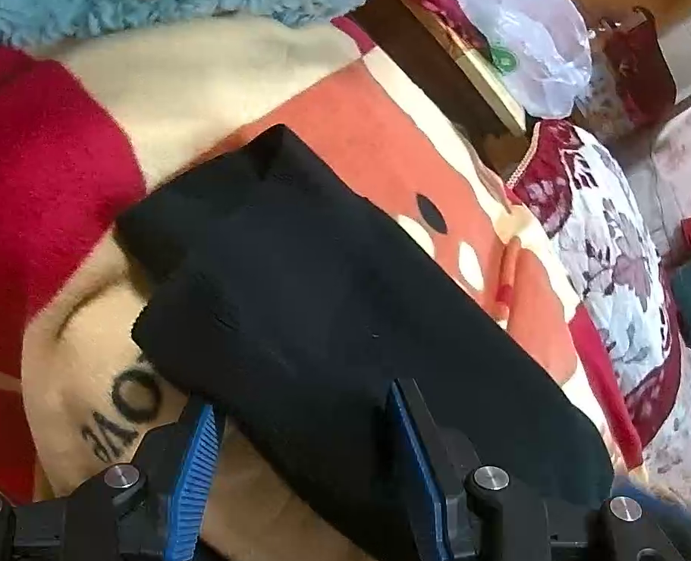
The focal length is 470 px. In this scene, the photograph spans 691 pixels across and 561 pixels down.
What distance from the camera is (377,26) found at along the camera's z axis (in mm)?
705

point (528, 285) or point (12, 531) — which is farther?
point (528, 285)

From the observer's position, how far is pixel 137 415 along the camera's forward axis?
4.93 inches

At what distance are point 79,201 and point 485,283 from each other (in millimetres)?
276

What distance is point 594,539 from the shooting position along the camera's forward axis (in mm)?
67

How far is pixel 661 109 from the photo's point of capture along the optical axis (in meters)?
1.224

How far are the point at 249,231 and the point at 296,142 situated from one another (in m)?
0.055

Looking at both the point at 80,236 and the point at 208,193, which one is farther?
the point at 208,193

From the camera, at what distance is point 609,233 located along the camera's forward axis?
23.51 inches

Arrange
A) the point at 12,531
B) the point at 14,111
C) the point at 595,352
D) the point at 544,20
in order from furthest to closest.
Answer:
the point at 544,20, the point at 595,352, the point at 14,111, the point at 12,531

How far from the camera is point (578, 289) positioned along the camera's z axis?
58.2 centimetres

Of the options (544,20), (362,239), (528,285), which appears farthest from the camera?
(544,20)

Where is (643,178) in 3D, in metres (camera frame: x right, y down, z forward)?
(1.118, -0.371, 1.452)

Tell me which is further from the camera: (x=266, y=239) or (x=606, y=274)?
(x=606, y=274)

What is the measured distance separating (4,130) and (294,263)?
10.7 centimetres

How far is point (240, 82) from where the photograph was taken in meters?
0.216

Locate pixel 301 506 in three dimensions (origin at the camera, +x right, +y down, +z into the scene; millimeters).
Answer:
(-14, 78, 148)

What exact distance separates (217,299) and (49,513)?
0.072 metres

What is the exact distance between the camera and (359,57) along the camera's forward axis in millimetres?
342

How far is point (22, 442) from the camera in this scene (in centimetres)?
15.8

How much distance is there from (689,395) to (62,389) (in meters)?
1.078

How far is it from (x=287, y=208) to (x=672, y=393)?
0.802 meters

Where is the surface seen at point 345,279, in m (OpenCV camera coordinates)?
(0.000, 0.000, 0.158)
